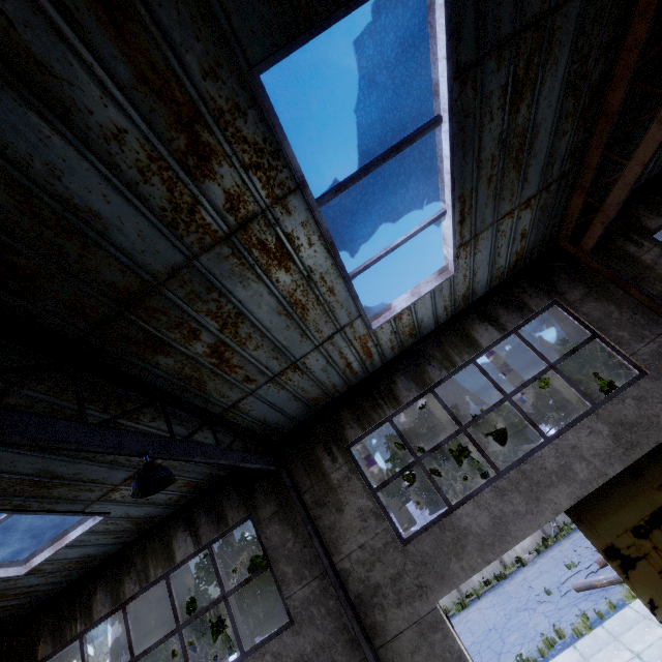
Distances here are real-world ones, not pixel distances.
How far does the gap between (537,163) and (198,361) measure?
611 cm

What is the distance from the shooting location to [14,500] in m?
4.81

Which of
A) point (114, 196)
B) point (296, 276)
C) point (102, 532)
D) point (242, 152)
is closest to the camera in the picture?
point (114, 196)

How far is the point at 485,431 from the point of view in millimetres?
23719

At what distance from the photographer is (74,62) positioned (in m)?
2.23

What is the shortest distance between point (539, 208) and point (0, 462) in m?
9.33

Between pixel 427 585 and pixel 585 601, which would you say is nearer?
pixel 427 585

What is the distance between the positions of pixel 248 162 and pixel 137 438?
10.4 feet

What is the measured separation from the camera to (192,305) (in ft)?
13.1

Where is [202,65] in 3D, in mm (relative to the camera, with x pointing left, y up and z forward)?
(992, 2045, 2551)

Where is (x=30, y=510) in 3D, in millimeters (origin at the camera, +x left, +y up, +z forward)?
(4638, -2770, 5109)

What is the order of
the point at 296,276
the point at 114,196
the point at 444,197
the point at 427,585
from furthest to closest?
1. the point at 427,585
2. the point at 444,197
3. the point at 296,276
4. the point at 114,196

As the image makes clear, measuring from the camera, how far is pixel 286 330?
5.15 metres

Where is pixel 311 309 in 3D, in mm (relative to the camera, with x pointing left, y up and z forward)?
(295, 327, 5109)

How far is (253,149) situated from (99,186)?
1359 mm

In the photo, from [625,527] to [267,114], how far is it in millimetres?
7994

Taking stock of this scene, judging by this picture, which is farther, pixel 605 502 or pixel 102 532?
pixel 102 532

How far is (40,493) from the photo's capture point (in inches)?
196

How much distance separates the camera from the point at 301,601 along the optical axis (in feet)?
20.2

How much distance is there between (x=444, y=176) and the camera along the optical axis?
467cm

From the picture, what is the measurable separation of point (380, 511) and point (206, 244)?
5.73 metres

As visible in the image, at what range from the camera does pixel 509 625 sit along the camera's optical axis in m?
13.1

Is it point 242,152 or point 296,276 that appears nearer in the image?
point 242,152
